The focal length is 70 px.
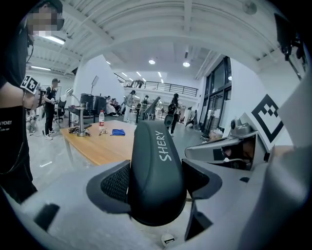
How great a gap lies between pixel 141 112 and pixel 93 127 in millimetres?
3543

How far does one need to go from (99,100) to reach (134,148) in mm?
4424

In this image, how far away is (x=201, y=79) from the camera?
208.40 inches

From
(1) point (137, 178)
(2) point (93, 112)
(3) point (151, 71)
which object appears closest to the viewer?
(1) point (137, 178)

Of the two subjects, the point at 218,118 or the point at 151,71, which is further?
the point at 151,71

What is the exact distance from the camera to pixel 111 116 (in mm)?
4084

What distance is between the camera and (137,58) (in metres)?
4.651

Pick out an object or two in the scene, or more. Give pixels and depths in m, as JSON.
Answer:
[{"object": "case", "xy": [157, 173], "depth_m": 0.067}]

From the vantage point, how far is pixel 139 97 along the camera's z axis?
21.243 ft

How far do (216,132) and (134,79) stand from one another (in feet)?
24.247

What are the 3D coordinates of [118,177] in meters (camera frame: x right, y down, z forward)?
(-0.039, 0.055, 0.062)

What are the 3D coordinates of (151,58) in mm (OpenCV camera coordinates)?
(-391, -5222, 4642)

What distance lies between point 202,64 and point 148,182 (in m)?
6.612

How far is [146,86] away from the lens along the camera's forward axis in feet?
20.841

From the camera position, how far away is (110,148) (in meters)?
0.496

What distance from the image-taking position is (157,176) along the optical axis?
0.065m

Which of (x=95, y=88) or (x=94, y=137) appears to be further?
(x=95, y=88)

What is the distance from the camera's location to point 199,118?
5.364 meters
